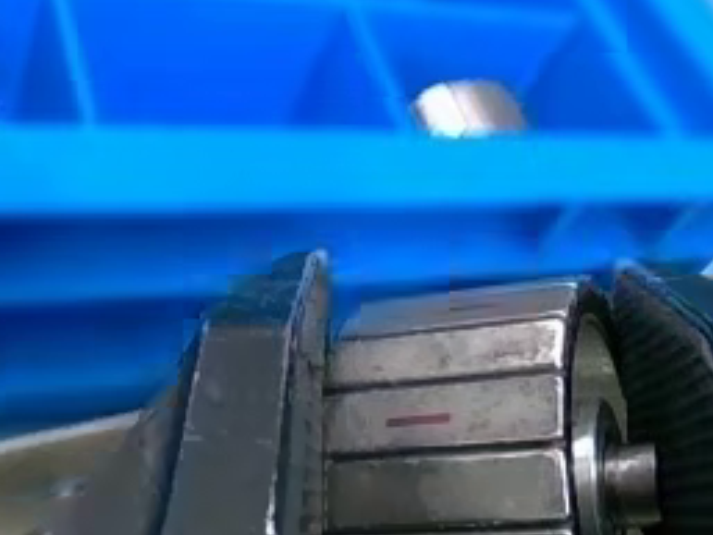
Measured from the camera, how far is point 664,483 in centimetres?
8.5

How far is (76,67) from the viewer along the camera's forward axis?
6.29 inches

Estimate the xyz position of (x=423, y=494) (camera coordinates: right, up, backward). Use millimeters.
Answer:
(5, -17, -83)

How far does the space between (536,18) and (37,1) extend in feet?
0.337

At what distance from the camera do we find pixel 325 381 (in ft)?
0.299

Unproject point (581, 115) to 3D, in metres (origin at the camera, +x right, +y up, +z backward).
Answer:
(0.047, 0.032, -0.224)

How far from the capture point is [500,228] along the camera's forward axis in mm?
172

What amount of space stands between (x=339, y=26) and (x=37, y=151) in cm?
8.8

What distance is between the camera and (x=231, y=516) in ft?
0.211

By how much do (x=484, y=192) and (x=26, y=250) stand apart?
6.3cm

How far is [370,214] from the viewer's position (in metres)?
0.153

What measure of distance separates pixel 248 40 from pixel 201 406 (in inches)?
5.23

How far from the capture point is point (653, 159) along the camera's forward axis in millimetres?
177

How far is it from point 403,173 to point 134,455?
0.085 metres

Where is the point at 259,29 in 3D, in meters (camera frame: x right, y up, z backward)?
(-0.018, 0.043, -0.194)

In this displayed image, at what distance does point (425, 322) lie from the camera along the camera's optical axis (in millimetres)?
92

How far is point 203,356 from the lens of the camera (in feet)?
0.252
